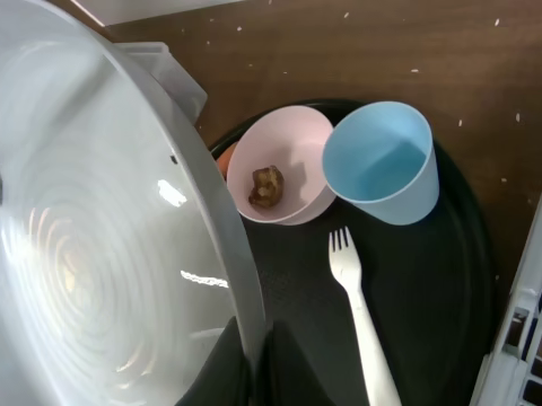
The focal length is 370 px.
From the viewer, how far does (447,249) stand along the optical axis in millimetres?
289

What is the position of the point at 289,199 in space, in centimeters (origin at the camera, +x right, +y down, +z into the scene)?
(1.8, -0.4, 37.6)

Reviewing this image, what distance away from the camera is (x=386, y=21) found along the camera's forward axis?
411mm

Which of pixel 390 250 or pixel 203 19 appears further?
pixel 203 19

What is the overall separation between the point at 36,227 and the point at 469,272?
0.923 ft

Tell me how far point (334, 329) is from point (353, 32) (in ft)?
1.09

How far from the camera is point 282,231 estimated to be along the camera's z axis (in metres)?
0.37

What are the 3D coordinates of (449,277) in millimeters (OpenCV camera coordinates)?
(134, 56, 281)

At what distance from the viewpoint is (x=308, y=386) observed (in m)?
0.06

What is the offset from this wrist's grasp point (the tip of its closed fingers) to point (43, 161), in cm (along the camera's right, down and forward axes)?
(-9.6, -5.3, 6.2)

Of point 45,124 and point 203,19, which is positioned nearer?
point 45,124

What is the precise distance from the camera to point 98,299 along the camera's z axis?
0.501 feet

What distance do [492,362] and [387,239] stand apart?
150mm

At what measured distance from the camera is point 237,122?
1.564 feet

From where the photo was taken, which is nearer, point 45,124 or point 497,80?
point 45,124

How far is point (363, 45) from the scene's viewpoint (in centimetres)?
41.6

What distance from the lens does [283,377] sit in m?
0.06

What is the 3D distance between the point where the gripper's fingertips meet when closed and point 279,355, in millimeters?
26

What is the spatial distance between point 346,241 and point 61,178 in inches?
9.49

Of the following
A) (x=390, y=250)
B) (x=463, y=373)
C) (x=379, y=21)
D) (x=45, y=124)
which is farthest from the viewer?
(x=379, y=21)

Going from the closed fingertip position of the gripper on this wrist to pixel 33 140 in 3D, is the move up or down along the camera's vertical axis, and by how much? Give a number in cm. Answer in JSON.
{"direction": "up", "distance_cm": 6.2}

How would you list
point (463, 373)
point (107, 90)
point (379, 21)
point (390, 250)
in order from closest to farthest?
point (107, 90) < point (463, 373) < point (390, 250) < point (379, 21)

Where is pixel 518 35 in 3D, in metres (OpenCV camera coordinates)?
(0.216, -0.146, 0.328)

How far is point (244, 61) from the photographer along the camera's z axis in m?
0.52

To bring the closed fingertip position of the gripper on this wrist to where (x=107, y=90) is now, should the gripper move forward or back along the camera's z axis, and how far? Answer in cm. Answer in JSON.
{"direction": "forward", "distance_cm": 3.0}

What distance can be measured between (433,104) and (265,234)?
0.20 metres

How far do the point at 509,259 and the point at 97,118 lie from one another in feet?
0.92
